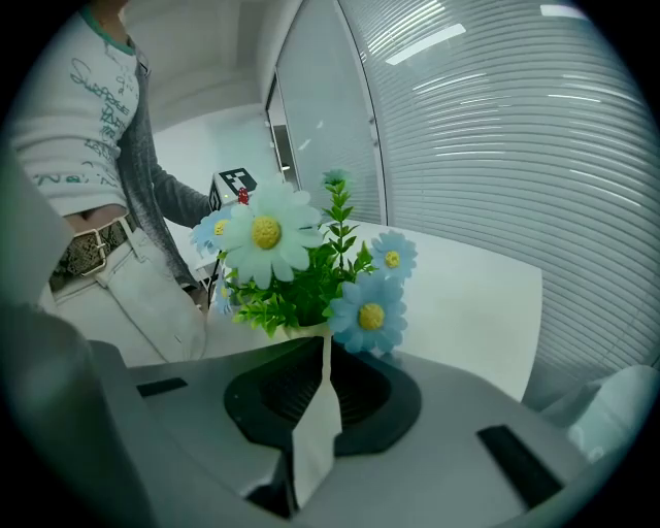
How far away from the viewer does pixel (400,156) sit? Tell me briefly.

It's about 49.4 cm away.

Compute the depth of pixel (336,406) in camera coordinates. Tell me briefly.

Pixel (336,406) sits about 11.6 cm away.

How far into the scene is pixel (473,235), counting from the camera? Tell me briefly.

That's 37.2 cm.

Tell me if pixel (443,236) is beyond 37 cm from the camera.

yes

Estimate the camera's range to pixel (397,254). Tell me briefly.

That's 9.7 cm.

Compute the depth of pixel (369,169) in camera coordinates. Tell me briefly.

About 64.6 cm from the camera.

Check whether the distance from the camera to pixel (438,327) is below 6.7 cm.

no

